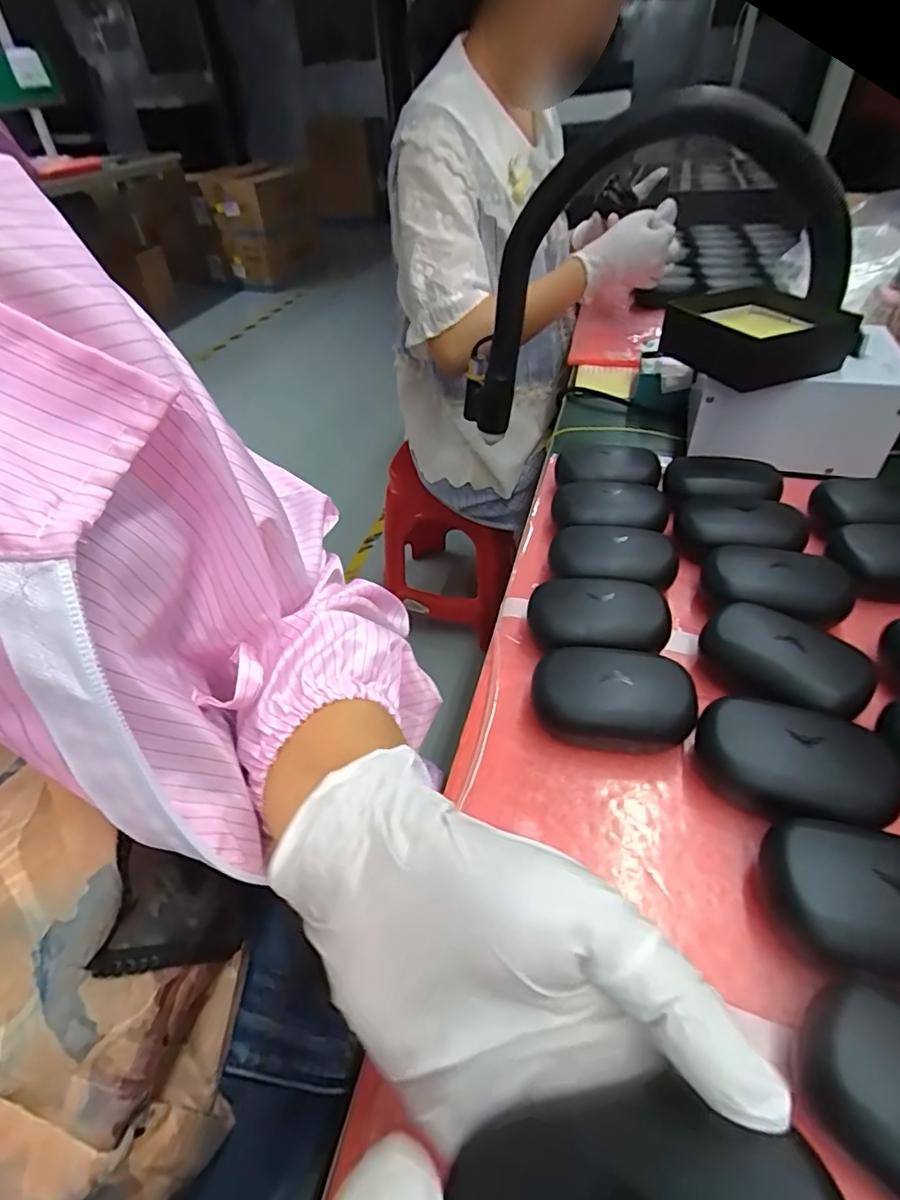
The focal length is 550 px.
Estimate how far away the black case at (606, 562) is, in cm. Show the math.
Edges: (550, 546), (678, 564)
Physical size ~ 9.2 cm
Size in the image = sqrt((678 - 550)**2 + (564 - 546)**2) = 129 px
Distance = focal length * physical size / size in the image = 550 * 9.2 / 129 = 39.2 cm
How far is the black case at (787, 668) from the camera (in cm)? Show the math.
Edges: (701, 632), (874, 690)
Physical size ~ 10.5 cm
Size in the image = sqrt((874 - 701)**2 + (690 - 632)**2) = 182 px
Distance = focal length * physical size / size in the image = 550 * 10.5 / 182 = 31.7 cm
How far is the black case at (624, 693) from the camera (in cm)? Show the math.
Edges: (530, 691), (698, 710)
Physical size ~ 9.5 cm
Size in the image = sqrt((698 - 530)**2 + (710 - 691)**2) = 169 px
Distance = focal length * physical size / size in the image = 550 * 9.5 / 169 = 30.9 cm
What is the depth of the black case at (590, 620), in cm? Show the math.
Edges: (526, 614), (671, 618)
Physical size ~ 9.3 cm
Size in the image = sqrt((671 - 526)**2 + (618 - 614)**2) = 145 px
Distance = focal length * physical size / size in the image = 550 * 9.3 / 145 = 35.3 cm
